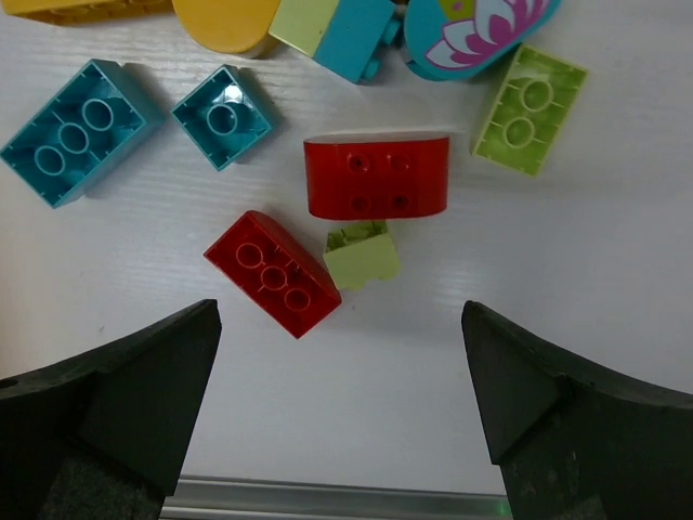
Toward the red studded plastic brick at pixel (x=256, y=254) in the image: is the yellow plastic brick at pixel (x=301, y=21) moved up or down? down
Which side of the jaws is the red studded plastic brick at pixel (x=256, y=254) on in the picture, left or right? left
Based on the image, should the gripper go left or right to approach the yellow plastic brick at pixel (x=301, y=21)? left
